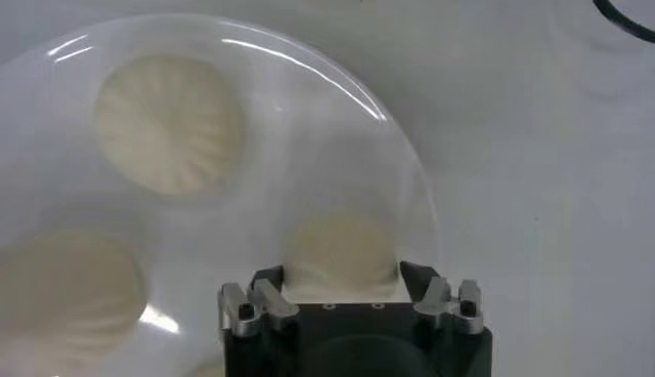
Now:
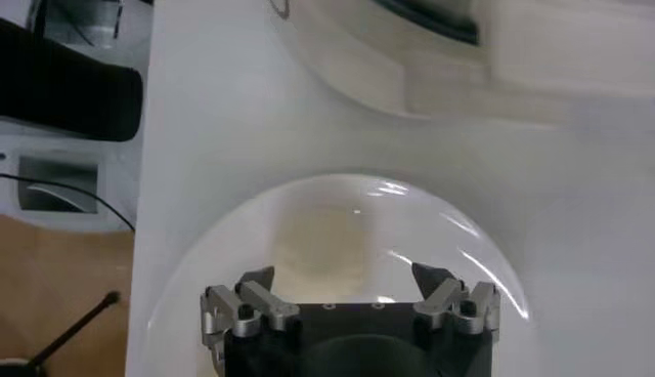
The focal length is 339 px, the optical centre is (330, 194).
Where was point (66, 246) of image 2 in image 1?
out of view
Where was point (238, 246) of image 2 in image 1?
[52, 101]
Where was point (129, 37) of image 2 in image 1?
out of view
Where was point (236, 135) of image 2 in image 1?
out of view
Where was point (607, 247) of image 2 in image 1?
[520, 147]
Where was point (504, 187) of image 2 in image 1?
[413, 70]
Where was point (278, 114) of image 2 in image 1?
out of view
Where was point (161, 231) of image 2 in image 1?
out of view
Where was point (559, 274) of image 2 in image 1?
[469, 173]
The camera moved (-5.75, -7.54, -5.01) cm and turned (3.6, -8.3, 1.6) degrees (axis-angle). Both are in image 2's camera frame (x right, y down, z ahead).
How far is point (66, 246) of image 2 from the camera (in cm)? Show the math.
Match in image 1: out of view, so can't triangulate
Estimated depth ≈ 96.4 cm
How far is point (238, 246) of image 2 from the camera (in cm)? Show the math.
Match in image 1: (52, 101)
Lens distortion: small
With the camera's turn undone = (52, 101) rotated by (-3.6, 8.3, -1.6) degrees = (127, 138)
Parallax in x = 127 - 238 = -111 px
Pixels from centre = 127 - 330 = -203 px
Depth = (focal length * move right - pixels from centre * move ahead) / parallax = (339 * (-5.75) - (-203) * (-5.01)) / (-111) = (-1949.25 - 1017.03) / (-111) = -2966.28 / (-111) = 26.7 cm
